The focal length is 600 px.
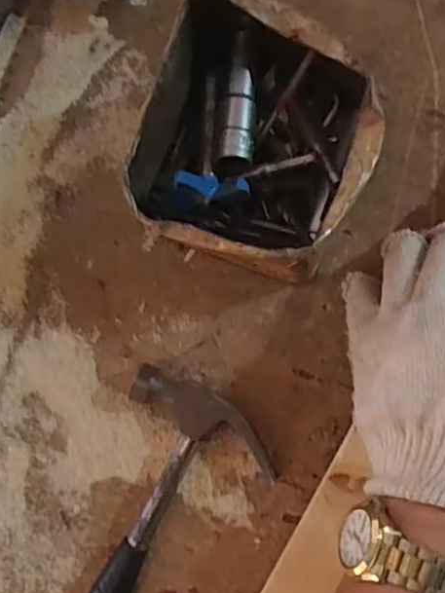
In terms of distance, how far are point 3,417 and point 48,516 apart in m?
0.067

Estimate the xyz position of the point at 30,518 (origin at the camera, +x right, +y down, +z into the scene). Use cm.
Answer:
(-11.6, 13.5, 36.9)

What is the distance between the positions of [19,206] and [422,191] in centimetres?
25.1

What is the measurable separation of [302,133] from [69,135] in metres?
0.153

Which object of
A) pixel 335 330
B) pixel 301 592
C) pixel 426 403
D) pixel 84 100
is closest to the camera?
pixel 426 403

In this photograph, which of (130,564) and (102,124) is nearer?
(130,564)

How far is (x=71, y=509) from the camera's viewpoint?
1.203ft

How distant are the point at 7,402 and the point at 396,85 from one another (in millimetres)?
310

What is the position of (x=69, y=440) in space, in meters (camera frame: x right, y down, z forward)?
(-0.093, 0.088, 0.372)

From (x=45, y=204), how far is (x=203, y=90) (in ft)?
0.414

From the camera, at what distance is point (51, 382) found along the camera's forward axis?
0.378 meters

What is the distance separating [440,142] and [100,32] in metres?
0.228

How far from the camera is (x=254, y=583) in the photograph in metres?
0.347

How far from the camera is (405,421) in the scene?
0.283 metres

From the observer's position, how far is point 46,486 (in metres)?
0.370

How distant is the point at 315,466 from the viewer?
35.0 centimetres

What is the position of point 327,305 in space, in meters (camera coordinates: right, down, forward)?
(0.063, 0.005, 0.361)

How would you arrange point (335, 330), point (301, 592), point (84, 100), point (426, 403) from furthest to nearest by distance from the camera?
point (84, 100)
point (335, 330)
point (301, 592)
point (426, 403)

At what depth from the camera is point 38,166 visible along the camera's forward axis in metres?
0.392

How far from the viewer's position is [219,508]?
35.4 centimetres

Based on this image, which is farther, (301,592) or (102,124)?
(102,124)

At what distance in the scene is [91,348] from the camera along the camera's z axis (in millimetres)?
377

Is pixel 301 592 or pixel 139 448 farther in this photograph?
pixel 139 448
